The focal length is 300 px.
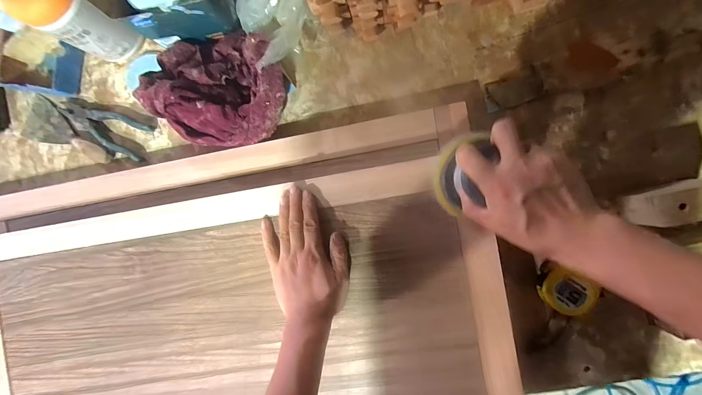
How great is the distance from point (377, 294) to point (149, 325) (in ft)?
1.21

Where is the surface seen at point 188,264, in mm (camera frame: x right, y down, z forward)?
(-253, 104, 468)

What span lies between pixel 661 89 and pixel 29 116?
1072 mm

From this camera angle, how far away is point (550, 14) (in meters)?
0.44

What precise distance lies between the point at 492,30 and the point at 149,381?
30.18 inches

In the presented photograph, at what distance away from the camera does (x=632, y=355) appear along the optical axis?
42.6 centimetres

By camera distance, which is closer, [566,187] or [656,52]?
[566,187]

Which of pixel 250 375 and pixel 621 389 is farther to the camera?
pixel 621 389

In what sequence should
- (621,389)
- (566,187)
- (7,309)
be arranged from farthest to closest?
(621,389) > (7,309) > (566,187)

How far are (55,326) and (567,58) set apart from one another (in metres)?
0.90

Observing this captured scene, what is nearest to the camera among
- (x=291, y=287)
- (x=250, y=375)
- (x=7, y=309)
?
(x=291, y=287)

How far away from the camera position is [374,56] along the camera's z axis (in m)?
0.48

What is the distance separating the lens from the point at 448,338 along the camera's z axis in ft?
1.36

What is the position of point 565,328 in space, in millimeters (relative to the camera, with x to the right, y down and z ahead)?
(322, 197, 453)

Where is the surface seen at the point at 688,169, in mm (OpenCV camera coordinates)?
(469, -39, 418)

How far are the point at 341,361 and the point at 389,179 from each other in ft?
0.88

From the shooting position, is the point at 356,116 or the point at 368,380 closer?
the point at 368,380

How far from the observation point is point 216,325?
0.46m

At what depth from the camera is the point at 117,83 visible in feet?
1.82

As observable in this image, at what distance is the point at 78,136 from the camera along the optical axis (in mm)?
557

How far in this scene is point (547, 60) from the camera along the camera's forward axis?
440 mm

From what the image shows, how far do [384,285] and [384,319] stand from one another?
0.05 metres

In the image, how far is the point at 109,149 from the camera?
1.771ft
